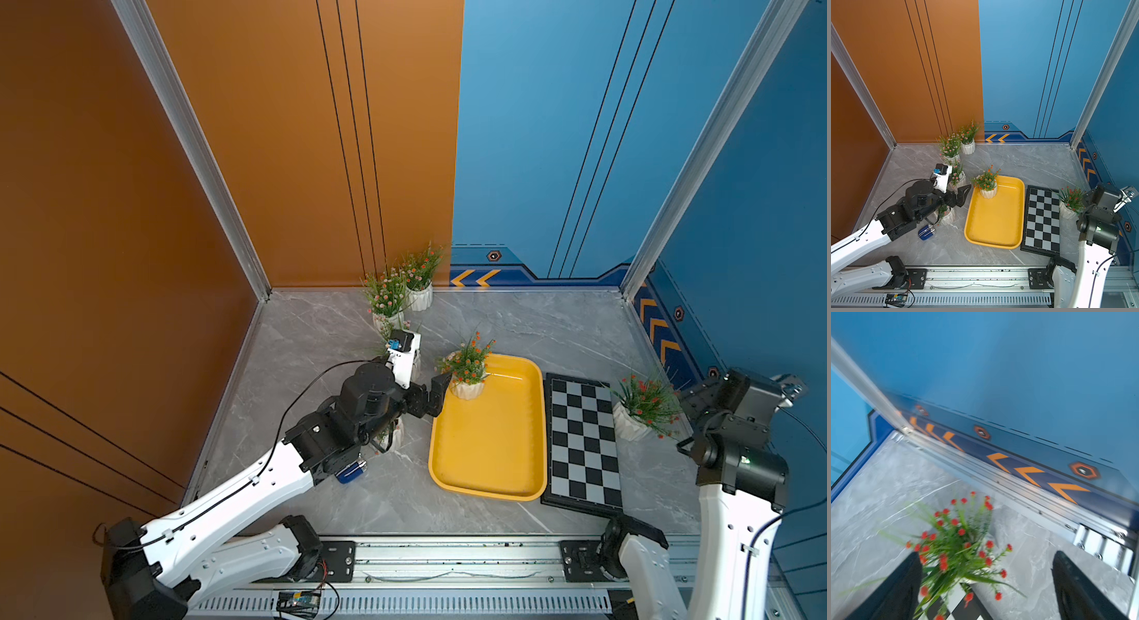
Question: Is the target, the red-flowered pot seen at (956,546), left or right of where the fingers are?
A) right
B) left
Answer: B

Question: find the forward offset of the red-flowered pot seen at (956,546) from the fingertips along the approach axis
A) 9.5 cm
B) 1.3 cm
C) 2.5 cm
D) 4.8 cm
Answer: A

